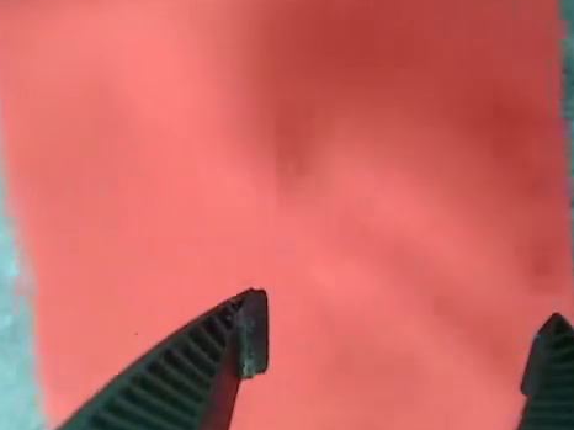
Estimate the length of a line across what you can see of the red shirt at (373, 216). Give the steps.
Actual size ≈ 17.5 cm
Edge pixels: (18, 236), (569, 206)
Size in the image = sqrt((569 - 18)^2 + (236 - 206)^2) = 552 px
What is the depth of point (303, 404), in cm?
17.6
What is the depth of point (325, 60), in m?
0.15
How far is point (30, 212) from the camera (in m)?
0.19
